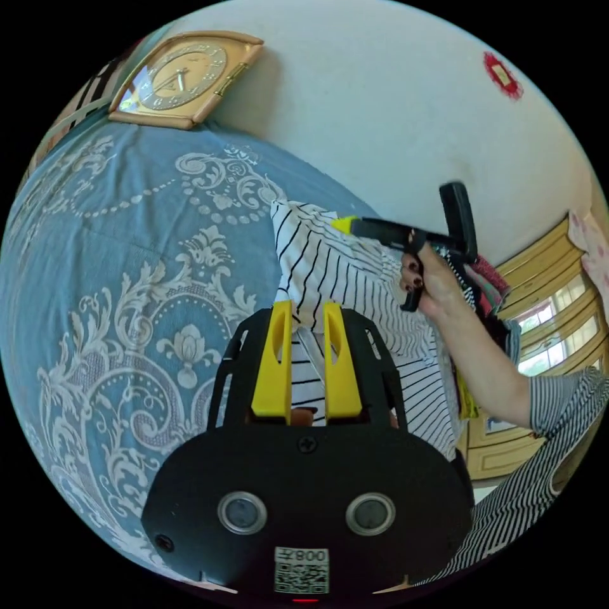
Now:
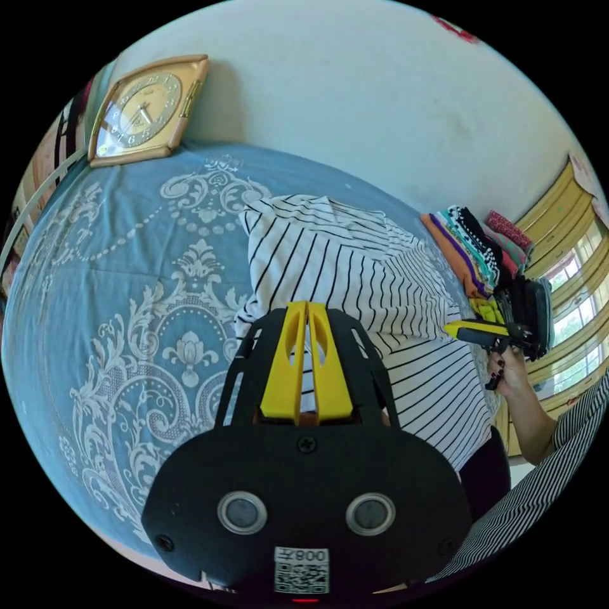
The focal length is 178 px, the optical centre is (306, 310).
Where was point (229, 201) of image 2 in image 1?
[245, 193]
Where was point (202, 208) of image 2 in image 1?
[217, 193]
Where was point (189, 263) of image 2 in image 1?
[198, 248]
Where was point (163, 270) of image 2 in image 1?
[168, 249]
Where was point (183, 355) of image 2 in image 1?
[181, 350]
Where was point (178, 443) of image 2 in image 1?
[168, 451]
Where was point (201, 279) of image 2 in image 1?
[209, 268]
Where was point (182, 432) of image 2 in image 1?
[173, 439]
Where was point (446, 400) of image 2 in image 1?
[422, 419]
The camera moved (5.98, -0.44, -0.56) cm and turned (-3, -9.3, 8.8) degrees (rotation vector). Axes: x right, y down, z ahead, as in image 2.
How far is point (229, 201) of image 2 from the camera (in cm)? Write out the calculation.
In image 1: (245, 193)
Lens distortion: too large to triangulate
Estimated depth ≈ 35.1 cm
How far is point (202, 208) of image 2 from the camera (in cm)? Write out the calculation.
In image 1: (217, 193)
Lens distortion: too large to triangulate
Estimated depth ≈ 31.5 cm
